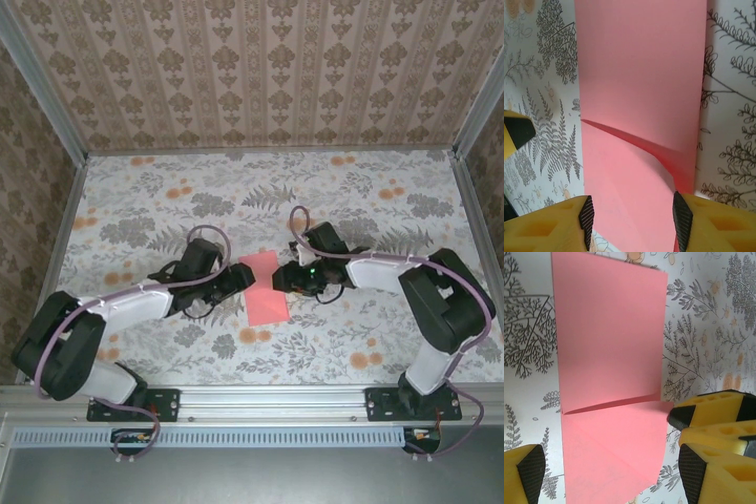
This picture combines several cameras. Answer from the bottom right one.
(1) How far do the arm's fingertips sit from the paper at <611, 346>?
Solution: approximately 7.9 cm
